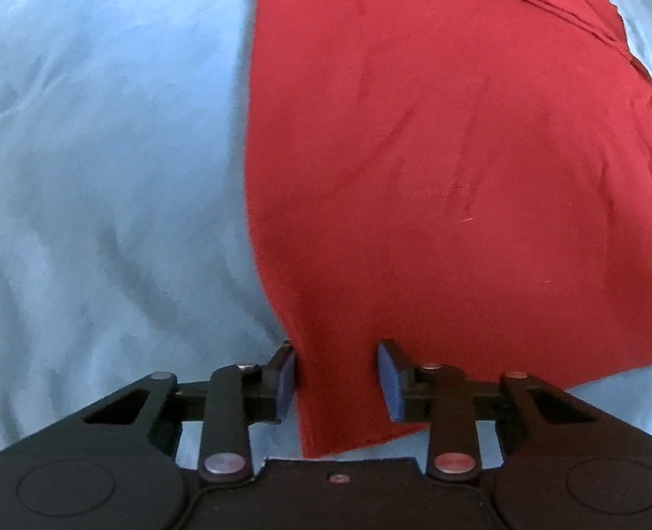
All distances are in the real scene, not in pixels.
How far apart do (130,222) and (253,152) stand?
0.064 meters

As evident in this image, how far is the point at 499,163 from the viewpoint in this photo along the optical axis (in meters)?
0.203

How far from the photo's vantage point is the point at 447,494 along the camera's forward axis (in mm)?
53

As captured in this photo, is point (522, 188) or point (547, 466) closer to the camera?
point (547, 466)

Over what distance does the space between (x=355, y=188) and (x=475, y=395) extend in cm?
11.4

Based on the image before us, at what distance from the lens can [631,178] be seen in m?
0.238

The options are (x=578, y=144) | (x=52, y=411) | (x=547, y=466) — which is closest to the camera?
(x=547, y=466)

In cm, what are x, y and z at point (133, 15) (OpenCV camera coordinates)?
(-11.9, -15.0, 17.8)

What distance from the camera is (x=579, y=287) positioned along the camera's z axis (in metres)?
0.197

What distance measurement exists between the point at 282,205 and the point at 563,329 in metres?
0.165

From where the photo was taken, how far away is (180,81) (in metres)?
0.173

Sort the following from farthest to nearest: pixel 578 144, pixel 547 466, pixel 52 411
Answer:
pixel 578 144, pixel 52 411, pixel 547 466

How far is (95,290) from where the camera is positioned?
14.2cm

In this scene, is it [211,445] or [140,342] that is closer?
[211,445]

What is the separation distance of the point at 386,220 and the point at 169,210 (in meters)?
0.098

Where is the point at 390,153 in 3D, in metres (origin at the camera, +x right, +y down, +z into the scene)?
(0.032, -0.056, 0.187)

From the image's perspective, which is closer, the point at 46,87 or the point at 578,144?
the point at 46,87

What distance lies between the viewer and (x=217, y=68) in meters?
0.180

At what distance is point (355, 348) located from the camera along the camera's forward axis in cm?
16.0

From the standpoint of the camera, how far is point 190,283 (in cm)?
15.2

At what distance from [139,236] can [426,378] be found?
4.97 inches

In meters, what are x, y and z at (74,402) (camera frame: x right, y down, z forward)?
(-0.105, 0.057, 0.129)

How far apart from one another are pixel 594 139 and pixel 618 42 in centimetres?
22.7
